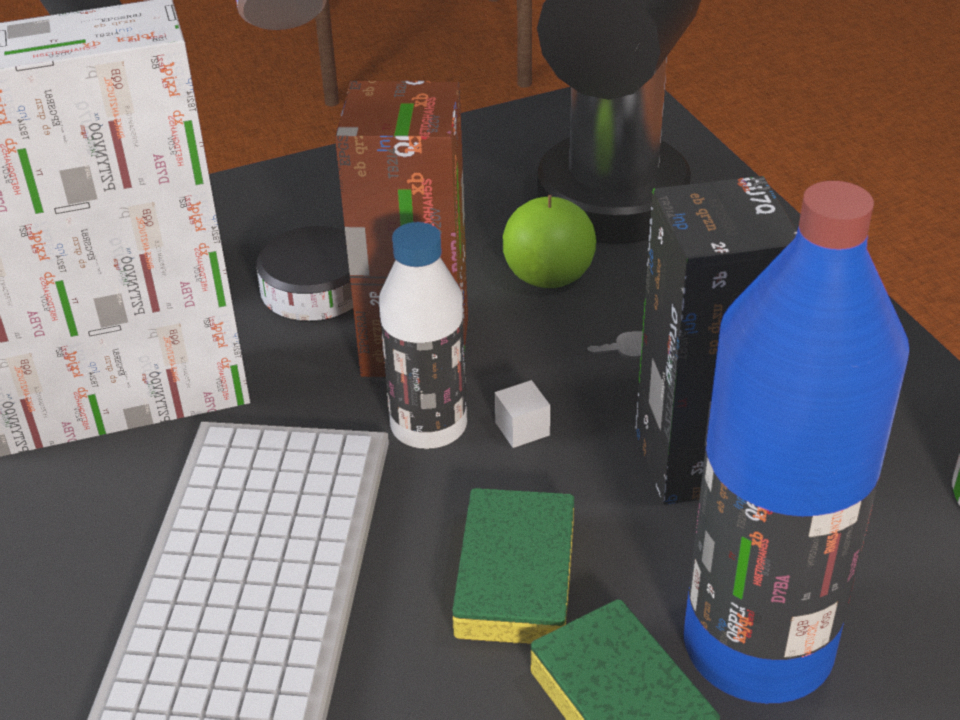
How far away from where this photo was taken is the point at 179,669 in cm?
77.0

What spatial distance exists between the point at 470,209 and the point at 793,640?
52.9 centimetres

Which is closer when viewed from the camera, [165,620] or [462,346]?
[165,620]

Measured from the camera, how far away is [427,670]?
78.6 cm

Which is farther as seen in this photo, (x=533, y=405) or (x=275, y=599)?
(x=533, y=405)

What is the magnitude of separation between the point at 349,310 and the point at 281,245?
0.248ft

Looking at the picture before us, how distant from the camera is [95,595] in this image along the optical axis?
0.83 meters

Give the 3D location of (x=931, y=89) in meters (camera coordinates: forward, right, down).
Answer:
(2.617, 0.873, -0.523)

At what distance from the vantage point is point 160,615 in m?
0.80

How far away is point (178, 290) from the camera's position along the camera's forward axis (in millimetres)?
885

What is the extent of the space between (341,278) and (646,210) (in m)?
0.25

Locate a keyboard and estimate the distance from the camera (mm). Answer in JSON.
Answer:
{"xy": [249, 578], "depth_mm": 820}

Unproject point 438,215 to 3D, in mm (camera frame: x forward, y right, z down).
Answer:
(885, -27, -94)

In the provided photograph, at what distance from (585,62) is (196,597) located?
484 millimetres

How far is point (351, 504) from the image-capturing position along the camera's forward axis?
0.86 m

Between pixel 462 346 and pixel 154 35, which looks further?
pixel 462 346

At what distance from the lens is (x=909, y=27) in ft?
9.22

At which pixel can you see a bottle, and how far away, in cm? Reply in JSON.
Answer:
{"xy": [423, 341], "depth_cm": 86.3}

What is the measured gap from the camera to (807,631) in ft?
2.38
